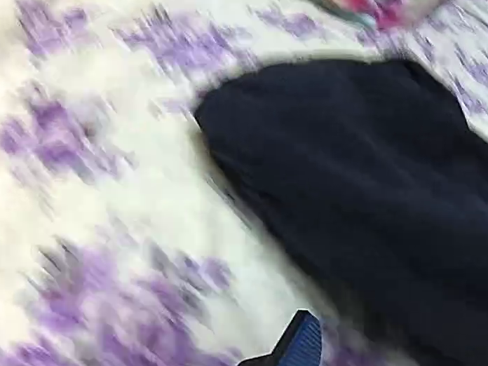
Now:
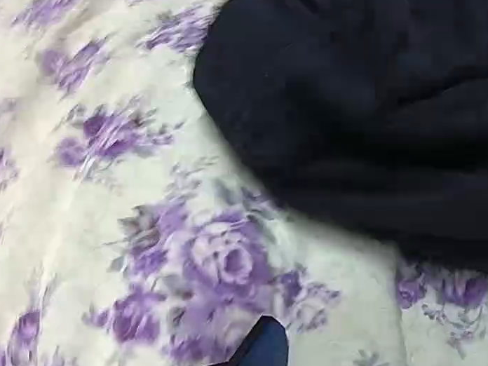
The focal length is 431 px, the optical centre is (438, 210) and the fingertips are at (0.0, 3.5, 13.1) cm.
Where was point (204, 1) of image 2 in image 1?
[203, 11]
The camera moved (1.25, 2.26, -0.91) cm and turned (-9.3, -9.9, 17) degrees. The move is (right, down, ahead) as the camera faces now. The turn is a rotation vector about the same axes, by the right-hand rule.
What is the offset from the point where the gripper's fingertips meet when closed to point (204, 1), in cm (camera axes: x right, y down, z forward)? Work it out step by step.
Same point in image 1: (203, 11)
Lens distortion: too large to triangulate
Depth by eye ≈ 22.0 cm
Right of the camera ≈ -14.9 cm
Down from the camera ≈ -13.2 cm
Offset = (right, down, depth) - fingertips = (-14.9, -13.2, 22.0) - (0.0, 3.5, 13.1) = (-14.9, -16.7, 8.9) cm
Between the fingers? no
